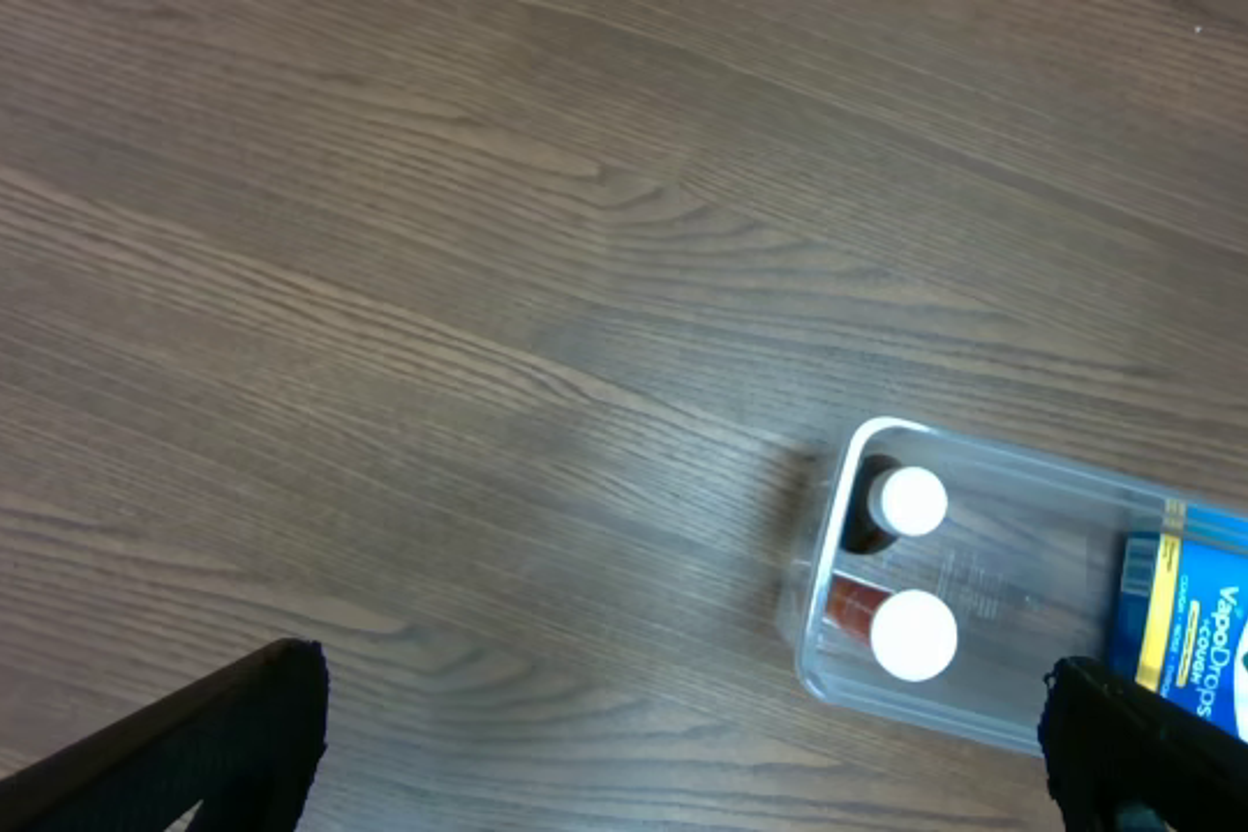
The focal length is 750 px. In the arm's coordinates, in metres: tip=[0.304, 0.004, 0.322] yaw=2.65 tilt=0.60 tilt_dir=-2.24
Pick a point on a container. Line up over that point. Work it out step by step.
Container: pixel (1015, 562)
Spot straight below the gripper: (605, 555)
Error right in the image ≈ 0.241 m
Error up in the image ≈ -0.003 m
Image right, in the arm's axes = (cos(yaw), sin(yaw)) = (cos(2.65), sin(2.65)) = (-0.882, 0.472)
Image up, in the arm's axes = (-sin(yaw), cos(yaw)) = (-0.472, -0.882)
Move = error right * image right + error up * image up = 0.241 * (-0.882, 0.472) + (-0.003) * (-0.472, -0.882) = (-0.211, 0.116) m
Goal = tip + move = (0.304, 0.004) + (-0.211, 0.116) = (0.093, 0.120) m
Distance to move = sqrt((-0.211)^2 + 0.116^2) = 0.241 m
Lined up already (within 0.02 m)? 0.241 >= 0.02, so no
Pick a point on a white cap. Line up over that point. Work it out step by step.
White cap: pixel (914, 627)
Spot straight below the gripper: (605, 555)
Error right in the image ≈ 0.115 m
Error up in the image ≈ -0.020 m
Image right, in the arm's axes = (cos(yaw), sin(yaw)) = (cos(2.65), sin(2.65)) = (-0.882, 0.472)
Image up, in the arm's axes = (-sin(yaw), cos(yaw)) = (-0.472, -0.882)
Move = error right * image right + error up * image up = 0.115 * (-0.882, 0.472) + (-0.020) * (-0.472, -0.882) = (-0.092, 0.072) m
Goal = tip + move = (0.304, 0.004) + (-0.092, 0.072) = (0.212, 0.076) m
Distance to move = sqrt((-0.092)^2 + 0.072^2) = 0.117 m
Lined up already (within 0.02 m)? 0.117 >= 0.02, so no
